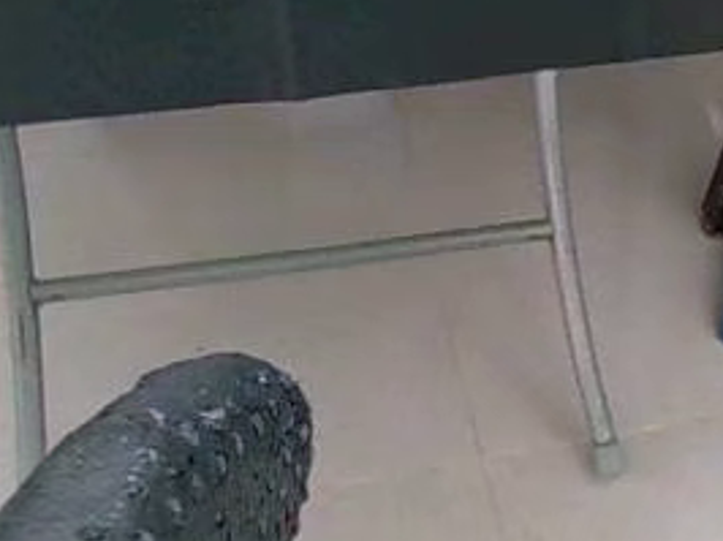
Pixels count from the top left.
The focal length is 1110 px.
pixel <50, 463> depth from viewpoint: 3.2 inches
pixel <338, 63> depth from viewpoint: 12.8 inches
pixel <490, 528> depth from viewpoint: 34.2 inches
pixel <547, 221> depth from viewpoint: 34.2 inches
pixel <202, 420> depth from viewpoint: 3.4 inches
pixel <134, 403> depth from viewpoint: 3.5 inches
